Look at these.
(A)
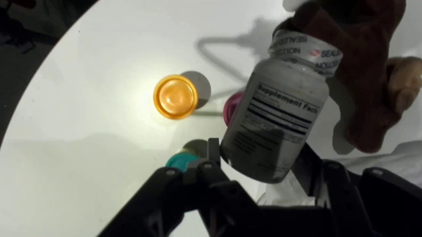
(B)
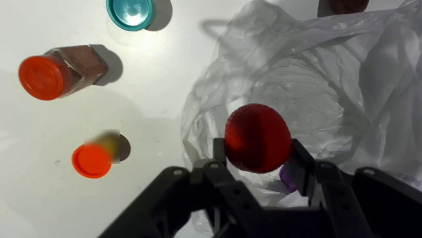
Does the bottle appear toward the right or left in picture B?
Left.

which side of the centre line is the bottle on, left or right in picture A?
Right.

